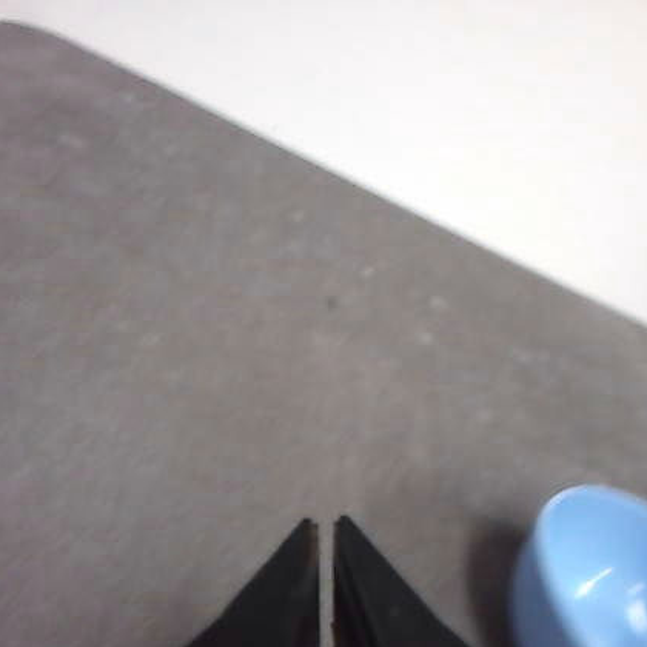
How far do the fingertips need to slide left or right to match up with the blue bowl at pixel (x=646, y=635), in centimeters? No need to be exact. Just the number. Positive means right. +15
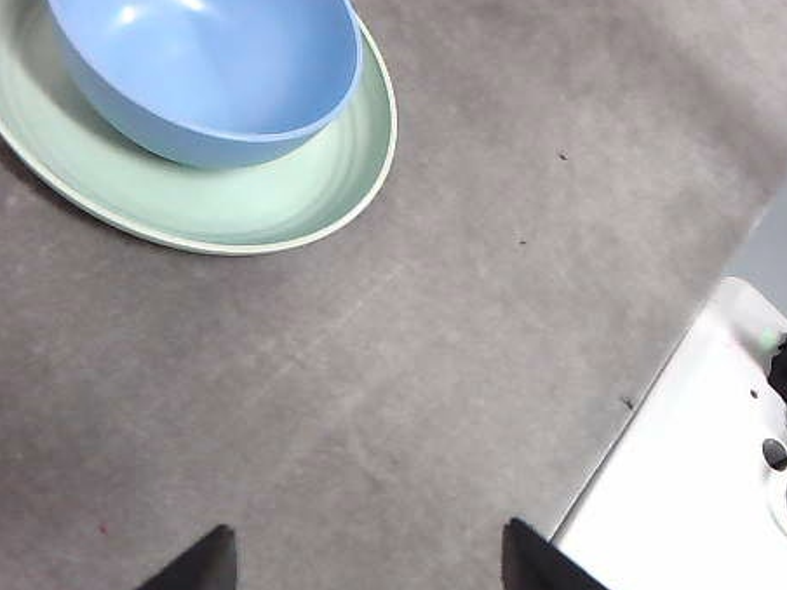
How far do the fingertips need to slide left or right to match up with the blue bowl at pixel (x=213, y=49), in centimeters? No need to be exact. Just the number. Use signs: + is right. -8
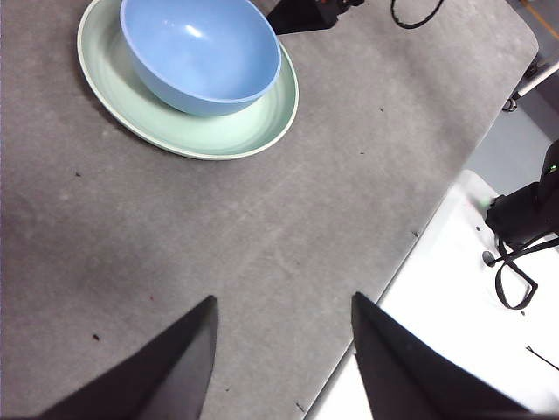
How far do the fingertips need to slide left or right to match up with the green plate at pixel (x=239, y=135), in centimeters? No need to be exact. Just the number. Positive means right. -5
